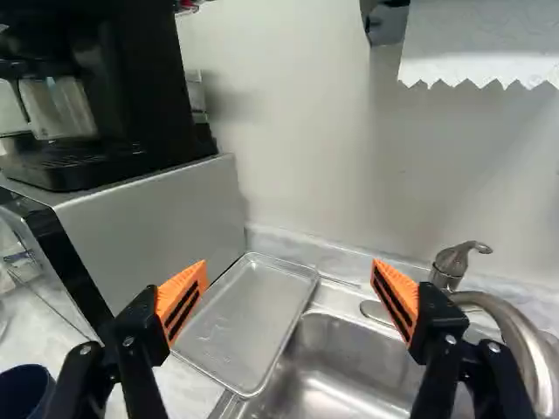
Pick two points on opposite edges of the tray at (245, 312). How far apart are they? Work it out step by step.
Actual size: about 30.8 cm
Edges: (213, 378), (273, 258)
Size in the image = sqrt((273 - 213)^2 + (378 - 258)^2) = 134 px
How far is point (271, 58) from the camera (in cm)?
43.8
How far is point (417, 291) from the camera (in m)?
0.129
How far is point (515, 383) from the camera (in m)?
0.081
